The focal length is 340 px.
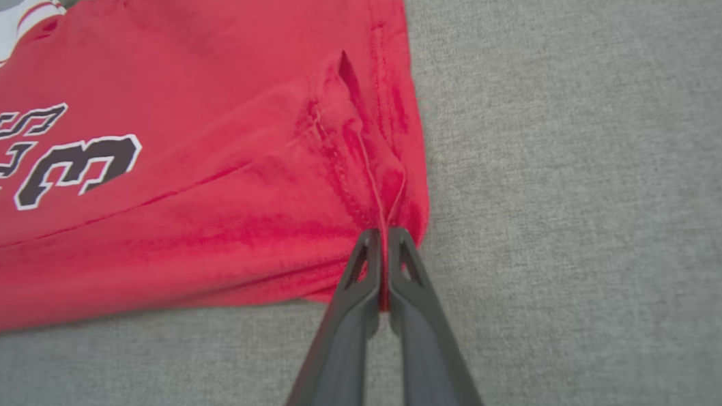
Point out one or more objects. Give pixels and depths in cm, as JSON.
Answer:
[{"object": "garment", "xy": [209, 205], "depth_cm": 13.5}]

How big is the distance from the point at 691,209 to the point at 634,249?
24 mm

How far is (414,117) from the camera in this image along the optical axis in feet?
0.457

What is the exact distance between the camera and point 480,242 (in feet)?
0.383

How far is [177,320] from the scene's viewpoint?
5.44 inches

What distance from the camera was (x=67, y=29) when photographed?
236 millimetres

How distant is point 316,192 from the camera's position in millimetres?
125

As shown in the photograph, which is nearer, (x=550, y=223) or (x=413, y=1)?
(x=550, y=223)

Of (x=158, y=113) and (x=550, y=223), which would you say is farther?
(x=158, y=113)

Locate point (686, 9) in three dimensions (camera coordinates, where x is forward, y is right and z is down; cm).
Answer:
(13.4, 13.8, -8.3)

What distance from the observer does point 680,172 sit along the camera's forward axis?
0.358ft

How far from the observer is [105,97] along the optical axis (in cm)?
19.5

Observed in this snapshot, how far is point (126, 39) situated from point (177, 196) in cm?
14.2

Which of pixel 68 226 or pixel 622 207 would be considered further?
pixel 68 226

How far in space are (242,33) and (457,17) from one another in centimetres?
11.0

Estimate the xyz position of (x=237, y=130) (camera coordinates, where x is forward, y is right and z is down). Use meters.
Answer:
(0.148, -0.054, -0.031)

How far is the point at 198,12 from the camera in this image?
0.632 feet

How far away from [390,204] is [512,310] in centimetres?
5.3
